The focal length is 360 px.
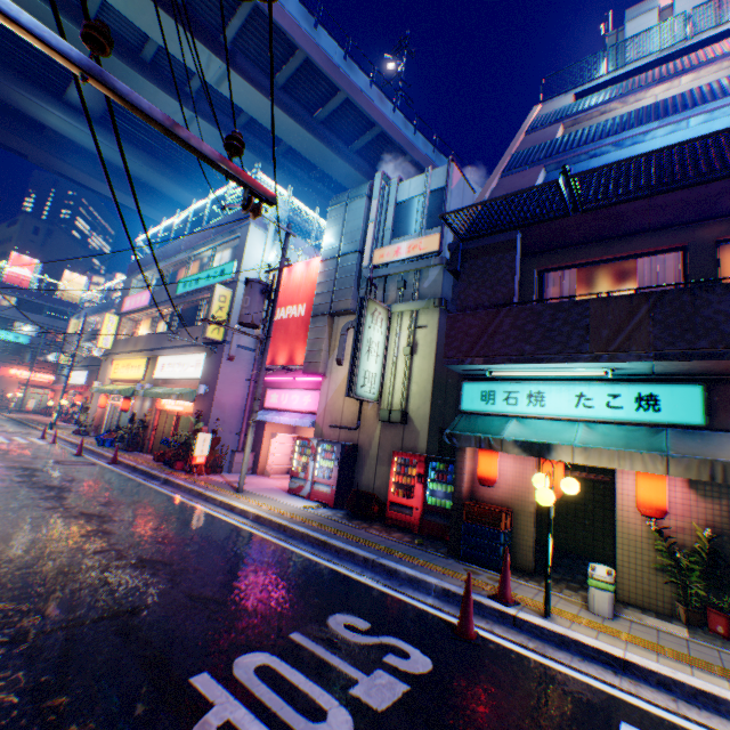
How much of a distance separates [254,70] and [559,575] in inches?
1194

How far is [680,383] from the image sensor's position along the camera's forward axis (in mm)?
6461

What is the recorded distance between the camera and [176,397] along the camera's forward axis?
1672 cm

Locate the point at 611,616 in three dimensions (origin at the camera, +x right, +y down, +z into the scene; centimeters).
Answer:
(403, 410, 595)

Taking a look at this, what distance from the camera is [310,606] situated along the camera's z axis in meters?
5.50

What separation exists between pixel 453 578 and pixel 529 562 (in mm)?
2229

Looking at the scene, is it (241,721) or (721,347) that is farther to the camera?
(721,347)

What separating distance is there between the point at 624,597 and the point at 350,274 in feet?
40.4

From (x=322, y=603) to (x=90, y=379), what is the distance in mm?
41518

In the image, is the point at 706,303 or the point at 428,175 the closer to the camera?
the point at 706,303

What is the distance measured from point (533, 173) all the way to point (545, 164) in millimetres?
503

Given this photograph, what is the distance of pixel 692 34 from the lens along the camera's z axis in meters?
12.4

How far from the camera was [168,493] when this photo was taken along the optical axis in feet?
38.4

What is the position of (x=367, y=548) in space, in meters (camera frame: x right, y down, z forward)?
(0.06, 4.02, 8.02)

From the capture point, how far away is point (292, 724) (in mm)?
3270

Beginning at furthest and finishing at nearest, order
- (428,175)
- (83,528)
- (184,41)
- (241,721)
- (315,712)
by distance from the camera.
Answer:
(184,41) → (428,175) → (83,528) → (315,712) → (241,721)

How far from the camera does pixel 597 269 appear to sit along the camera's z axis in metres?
8.43

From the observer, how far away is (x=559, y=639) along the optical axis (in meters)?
5.25

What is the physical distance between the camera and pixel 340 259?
15.1m

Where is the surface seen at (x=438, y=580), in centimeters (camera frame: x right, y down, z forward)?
(134, 393, 667)

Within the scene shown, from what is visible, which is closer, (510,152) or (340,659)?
(340,659)

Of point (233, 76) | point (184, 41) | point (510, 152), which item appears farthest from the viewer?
point (233, 76)

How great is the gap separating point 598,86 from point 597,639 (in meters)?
17.9
